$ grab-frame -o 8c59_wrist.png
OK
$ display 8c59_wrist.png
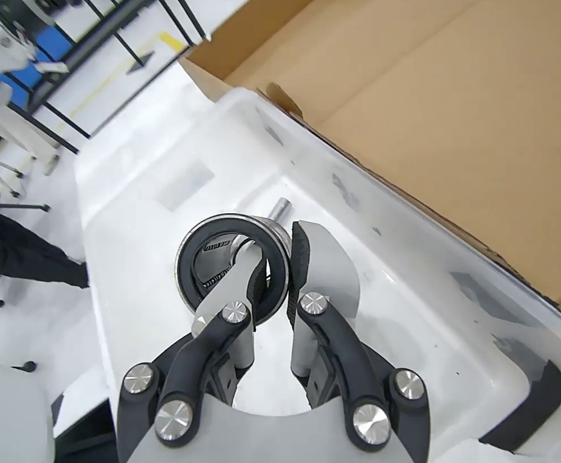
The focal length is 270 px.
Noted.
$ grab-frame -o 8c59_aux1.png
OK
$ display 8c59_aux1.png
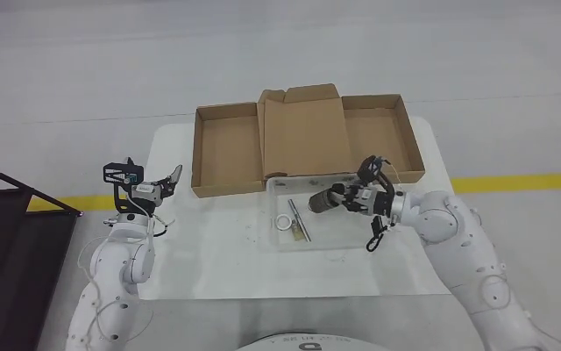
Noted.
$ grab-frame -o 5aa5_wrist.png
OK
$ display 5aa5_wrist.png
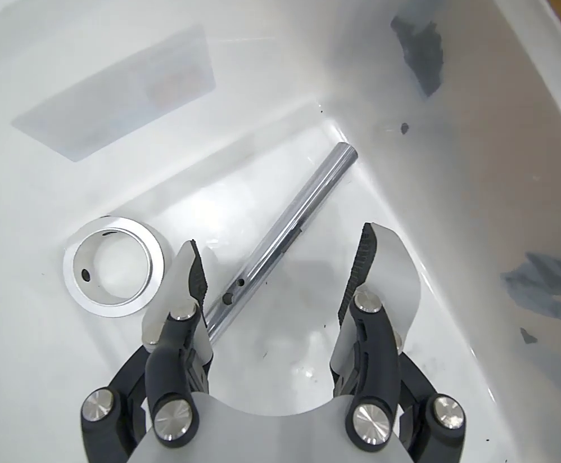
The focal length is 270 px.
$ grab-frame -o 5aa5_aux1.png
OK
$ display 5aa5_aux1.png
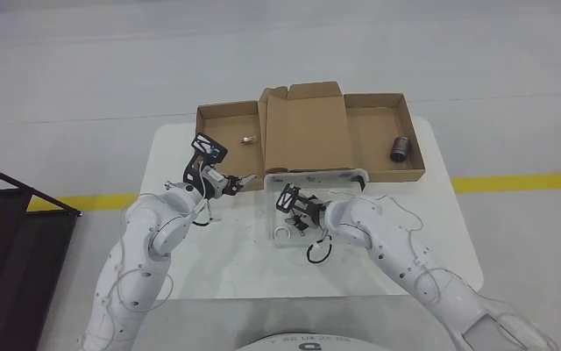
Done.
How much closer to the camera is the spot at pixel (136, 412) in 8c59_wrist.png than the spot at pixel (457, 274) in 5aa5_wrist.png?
2.7 inches
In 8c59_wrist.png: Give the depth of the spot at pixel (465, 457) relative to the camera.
5.9 inches
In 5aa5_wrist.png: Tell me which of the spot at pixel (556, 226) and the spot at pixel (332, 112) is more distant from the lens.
The spot at pixel (332, 112)
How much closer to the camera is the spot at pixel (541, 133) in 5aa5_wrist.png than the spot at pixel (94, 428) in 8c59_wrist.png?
19.4 inches
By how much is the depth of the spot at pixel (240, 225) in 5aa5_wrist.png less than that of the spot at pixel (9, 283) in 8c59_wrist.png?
72.8 inches
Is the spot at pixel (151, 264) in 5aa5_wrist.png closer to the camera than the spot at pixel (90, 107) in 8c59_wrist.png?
Yes
